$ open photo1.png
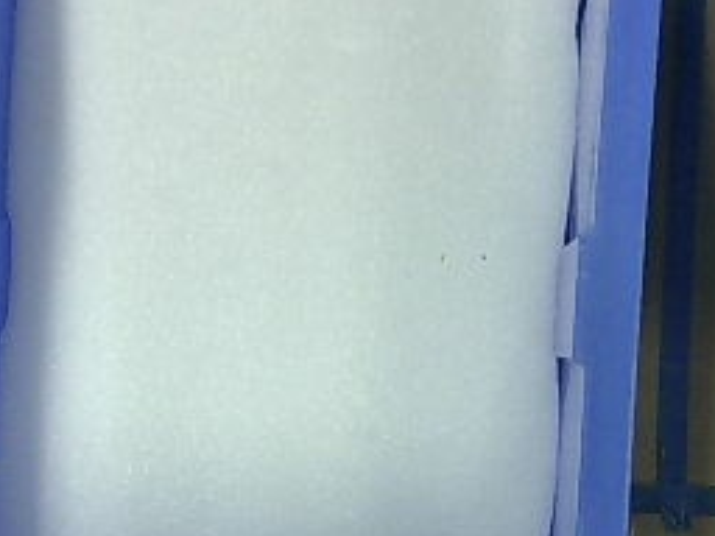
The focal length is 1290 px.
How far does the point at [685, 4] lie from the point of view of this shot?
0.413 metres

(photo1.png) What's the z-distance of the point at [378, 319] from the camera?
0.389 metres

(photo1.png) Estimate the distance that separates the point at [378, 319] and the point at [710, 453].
0.117 metres

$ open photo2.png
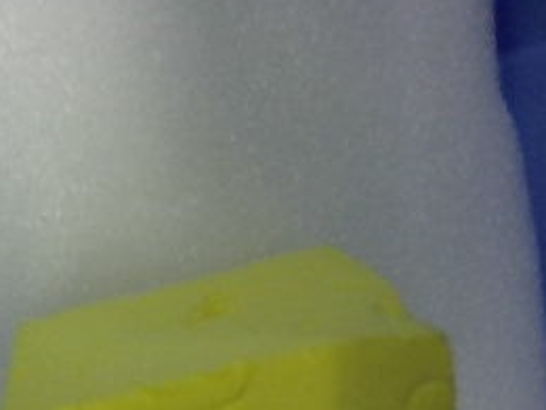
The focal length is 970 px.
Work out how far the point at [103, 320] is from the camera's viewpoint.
0.168 metres

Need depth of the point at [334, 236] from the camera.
0.190 metres

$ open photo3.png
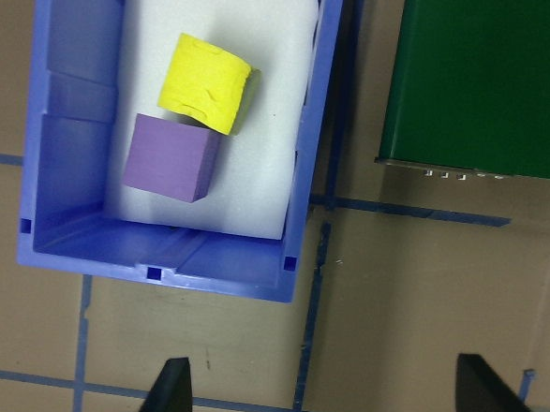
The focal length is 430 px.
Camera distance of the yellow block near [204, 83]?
0.336 metres

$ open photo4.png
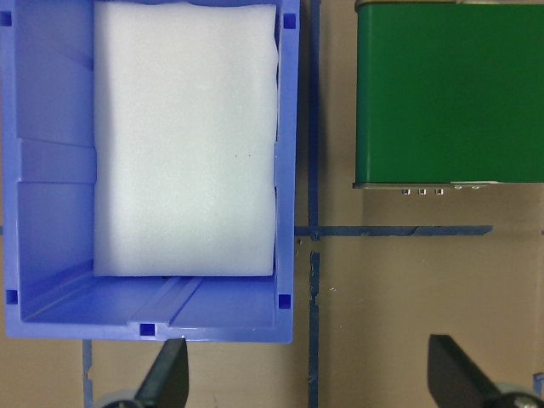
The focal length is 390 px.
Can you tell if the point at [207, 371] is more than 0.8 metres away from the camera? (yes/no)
no

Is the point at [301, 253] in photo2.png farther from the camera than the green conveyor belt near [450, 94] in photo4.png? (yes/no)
no

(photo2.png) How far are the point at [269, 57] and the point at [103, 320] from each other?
0.059 metres

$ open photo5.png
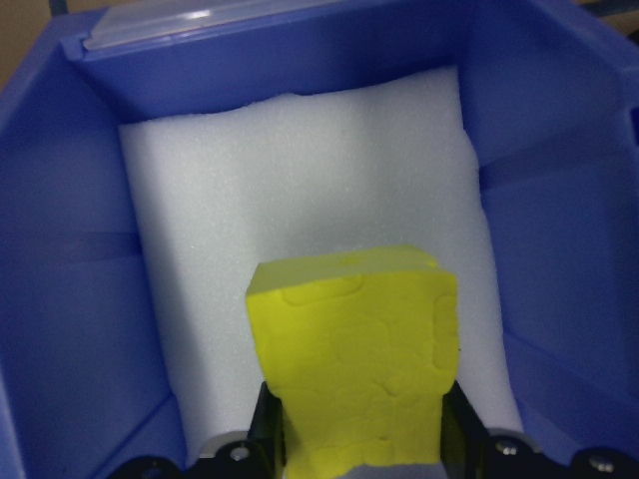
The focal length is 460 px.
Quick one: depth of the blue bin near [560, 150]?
0.154 metres

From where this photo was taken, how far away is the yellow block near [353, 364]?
0.132 metres

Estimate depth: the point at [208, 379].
0.228 metres

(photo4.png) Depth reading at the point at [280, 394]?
0.411 metres

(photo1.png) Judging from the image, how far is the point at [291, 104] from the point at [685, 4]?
0.131 metres

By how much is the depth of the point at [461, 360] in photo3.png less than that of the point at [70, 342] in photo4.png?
0.277 metres

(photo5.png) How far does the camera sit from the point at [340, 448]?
0.140 metres

